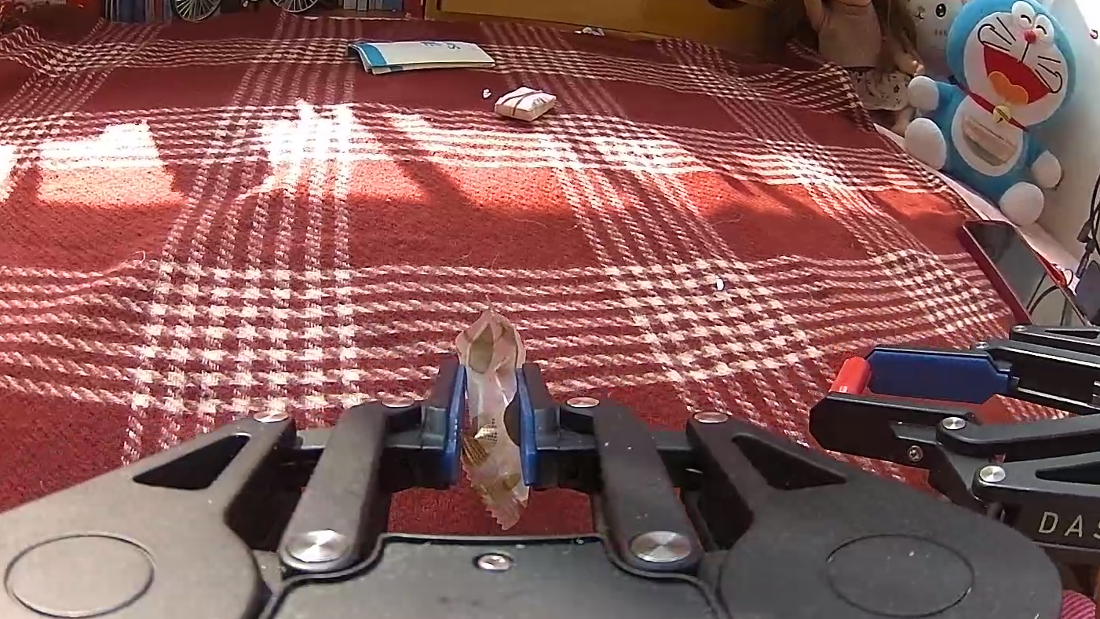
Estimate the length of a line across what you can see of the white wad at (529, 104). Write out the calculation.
Actual size ~ 3.7 cm
Opposite edges: (499, 97), (549, 110)
Size in the image = sqrt((549 - 499)**2 + (110 - 97)**2) = 52 px
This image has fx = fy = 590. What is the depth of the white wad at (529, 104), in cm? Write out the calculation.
Distance from the camera = focal length * actual size / size in the image = 590 * 3.7 / 52 = 42.0 cm
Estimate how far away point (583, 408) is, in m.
0.107
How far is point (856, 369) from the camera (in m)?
0.176
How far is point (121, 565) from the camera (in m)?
0.048
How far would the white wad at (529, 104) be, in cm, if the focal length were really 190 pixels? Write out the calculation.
Distance from the camera = focal length * actual size / size in the image = 190 * 3.7 / 52 = 13.5 cm
